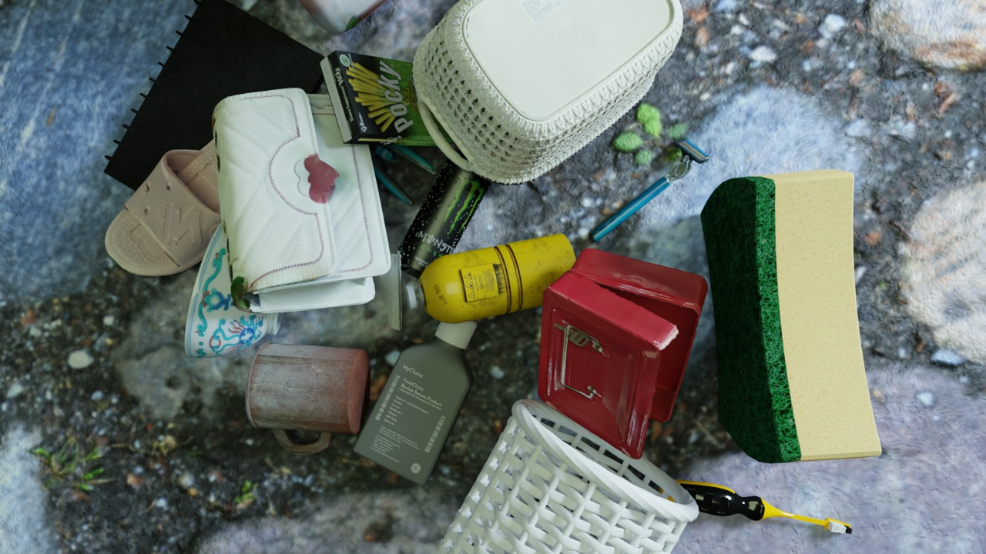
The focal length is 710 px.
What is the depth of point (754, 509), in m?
0.70
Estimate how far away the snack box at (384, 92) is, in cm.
70.1
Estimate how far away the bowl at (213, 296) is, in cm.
71.6
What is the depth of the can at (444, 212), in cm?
73.7
